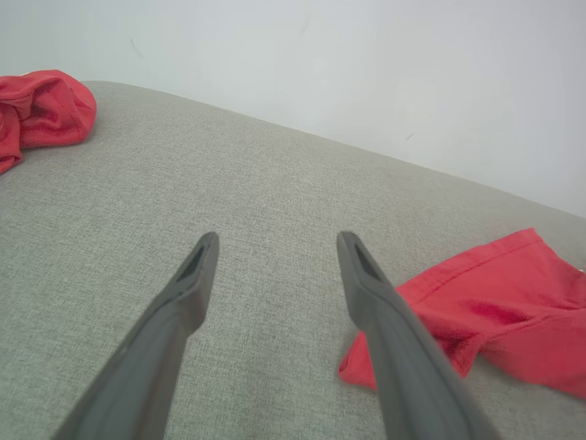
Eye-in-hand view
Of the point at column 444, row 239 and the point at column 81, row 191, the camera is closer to the point at column 81, row 191.
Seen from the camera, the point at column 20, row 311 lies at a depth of 6.2 inches.
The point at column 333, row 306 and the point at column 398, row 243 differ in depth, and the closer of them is the point at column 333, row 306.
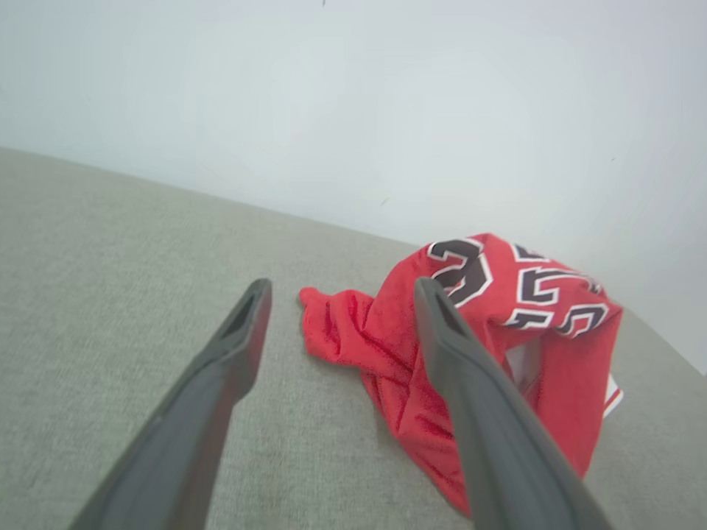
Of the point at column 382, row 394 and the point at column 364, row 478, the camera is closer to the point at column 364, row 478.
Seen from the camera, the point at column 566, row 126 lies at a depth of 24.6 inches.
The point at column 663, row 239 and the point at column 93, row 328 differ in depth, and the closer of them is the point at column 93, row 328.
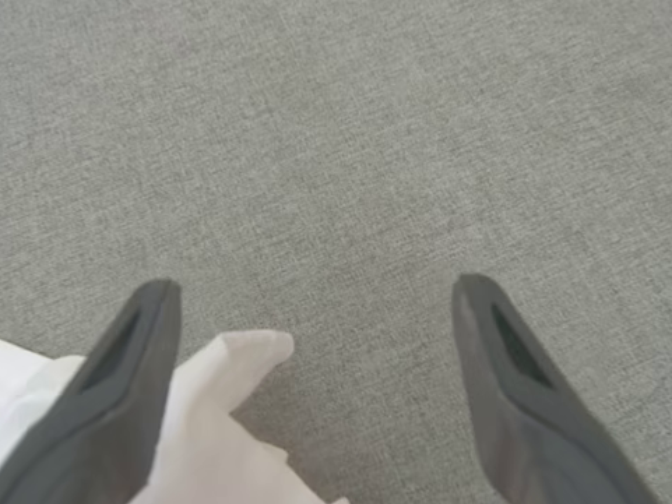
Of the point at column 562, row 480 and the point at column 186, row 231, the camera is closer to the point at column 562, row 480.
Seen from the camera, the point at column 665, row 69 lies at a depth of 8.7 inches.
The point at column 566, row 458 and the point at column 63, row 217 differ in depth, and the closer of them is the point at column 566, row 458.
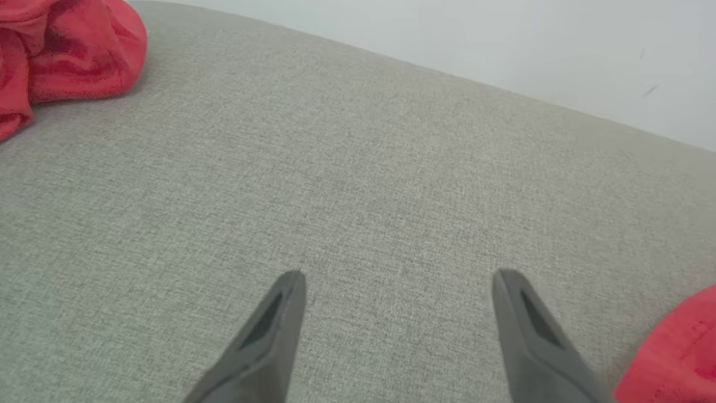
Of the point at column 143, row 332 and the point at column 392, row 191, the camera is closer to the point at column 143, row 332.
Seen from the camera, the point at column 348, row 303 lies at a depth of 8.1 inches.
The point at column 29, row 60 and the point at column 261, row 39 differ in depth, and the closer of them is the point at column 29, row 60.
